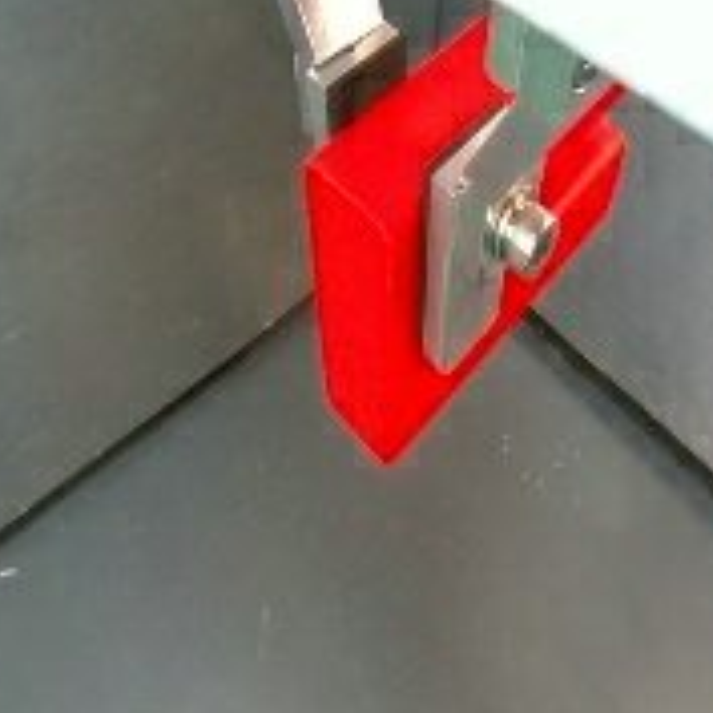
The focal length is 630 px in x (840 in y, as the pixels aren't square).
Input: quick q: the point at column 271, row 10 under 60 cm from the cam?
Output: yes
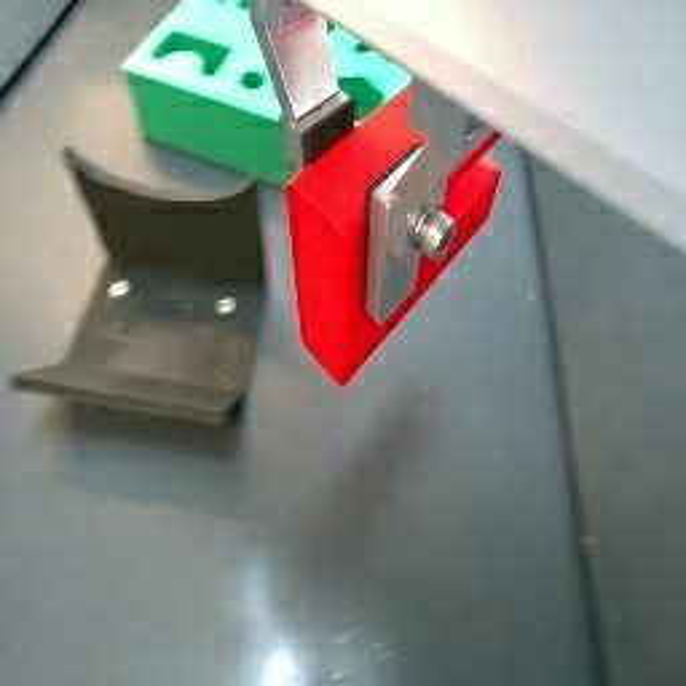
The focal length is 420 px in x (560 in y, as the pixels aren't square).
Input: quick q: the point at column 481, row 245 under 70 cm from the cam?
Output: yes
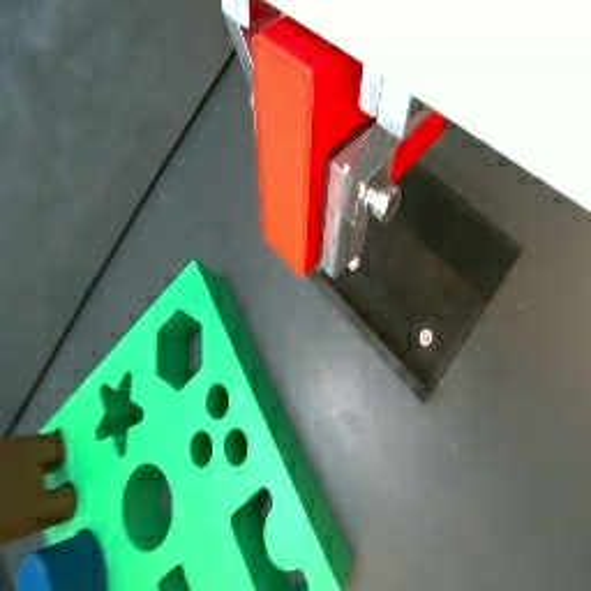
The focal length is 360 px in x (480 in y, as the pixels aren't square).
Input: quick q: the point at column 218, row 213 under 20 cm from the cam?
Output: no
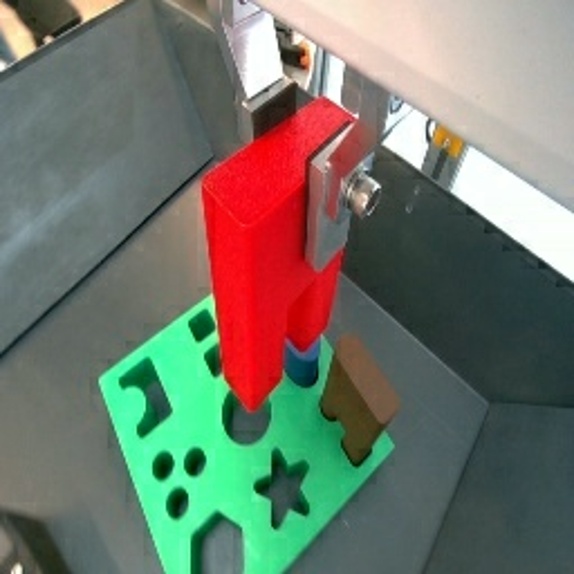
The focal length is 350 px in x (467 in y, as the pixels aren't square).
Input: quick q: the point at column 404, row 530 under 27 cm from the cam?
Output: no
